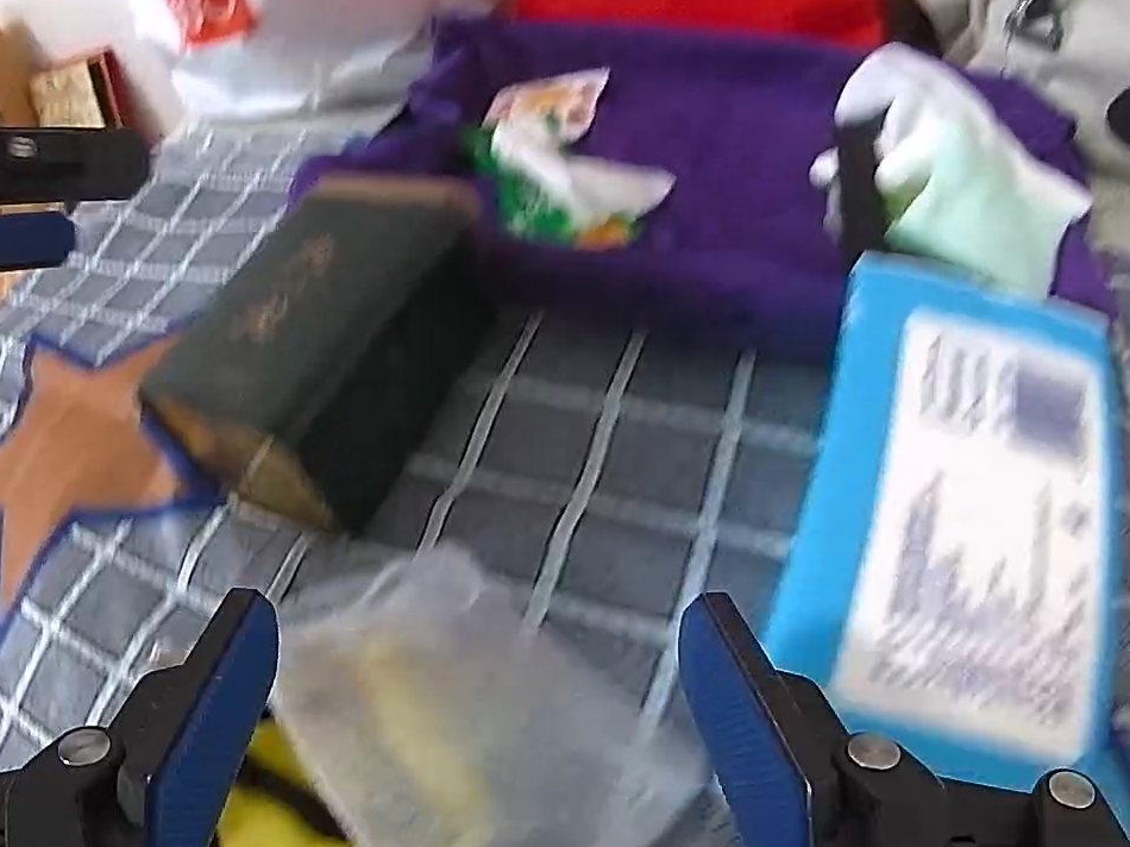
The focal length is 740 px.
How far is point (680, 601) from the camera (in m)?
0.207
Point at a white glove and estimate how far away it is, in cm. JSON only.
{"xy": [916, 104], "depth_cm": 23.9}
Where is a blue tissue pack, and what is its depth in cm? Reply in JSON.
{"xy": [975, 508], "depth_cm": 14.3}
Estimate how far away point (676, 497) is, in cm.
22.9
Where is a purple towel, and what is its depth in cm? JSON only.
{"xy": [702, 163], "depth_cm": 33.1}
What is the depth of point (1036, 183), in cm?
22.2
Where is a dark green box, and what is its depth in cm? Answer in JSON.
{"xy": [321, 342], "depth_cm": 22.0}
